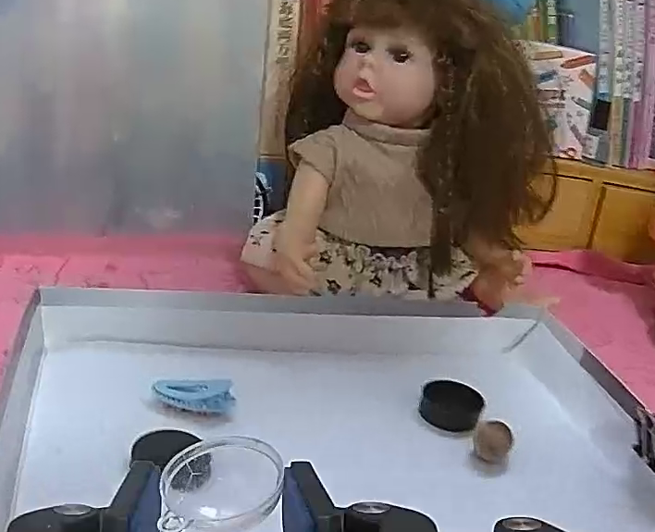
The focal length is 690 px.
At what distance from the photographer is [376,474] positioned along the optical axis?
0.974 feet

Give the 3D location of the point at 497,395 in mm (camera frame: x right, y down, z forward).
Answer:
(96, 70, 374)

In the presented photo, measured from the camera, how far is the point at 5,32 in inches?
16.90

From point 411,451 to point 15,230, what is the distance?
312 mm

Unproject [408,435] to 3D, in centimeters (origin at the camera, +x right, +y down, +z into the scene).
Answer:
(4.0, 8.1, 32.6)

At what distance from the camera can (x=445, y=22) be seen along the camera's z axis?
401 mm

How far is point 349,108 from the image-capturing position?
440 millimetres

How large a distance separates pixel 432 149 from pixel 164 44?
0.201 metres

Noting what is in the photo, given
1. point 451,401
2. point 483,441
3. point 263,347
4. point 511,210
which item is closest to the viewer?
point 483,441

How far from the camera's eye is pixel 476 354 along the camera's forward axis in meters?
0.412

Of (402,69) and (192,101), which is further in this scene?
(192,101)

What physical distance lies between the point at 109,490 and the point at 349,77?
0.286 m

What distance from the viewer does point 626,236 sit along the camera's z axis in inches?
24.33

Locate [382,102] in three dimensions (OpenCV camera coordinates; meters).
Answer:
(0.035, -0.101, 0.421)

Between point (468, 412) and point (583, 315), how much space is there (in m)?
0.218

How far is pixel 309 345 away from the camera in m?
0.383

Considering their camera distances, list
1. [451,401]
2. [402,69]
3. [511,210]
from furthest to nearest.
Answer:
1. [511,210]
2. [402,69]
3. [451,401]

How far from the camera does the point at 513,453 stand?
0.327m

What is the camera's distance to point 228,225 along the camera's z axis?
1.662 ft

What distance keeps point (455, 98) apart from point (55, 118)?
0.893 ft

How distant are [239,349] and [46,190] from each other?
0.198 m

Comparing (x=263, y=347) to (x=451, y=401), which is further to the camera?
(x=263, y=347)

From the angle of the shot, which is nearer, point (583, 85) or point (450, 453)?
point (450, 453)
